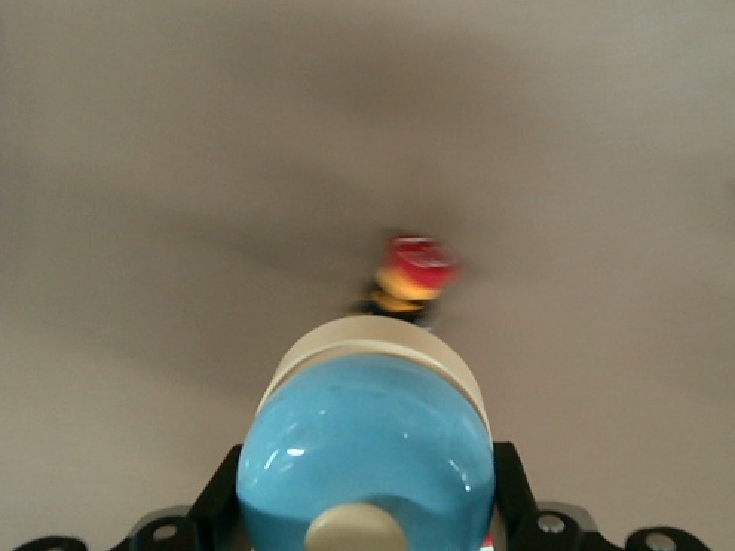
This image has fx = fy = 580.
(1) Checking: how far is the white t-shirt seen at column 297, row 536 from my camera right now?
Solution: I can't find the white t-shirt in this picture.
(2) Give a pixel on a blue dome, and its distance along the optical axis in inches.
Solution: column 366, row 471, 4.5 inches
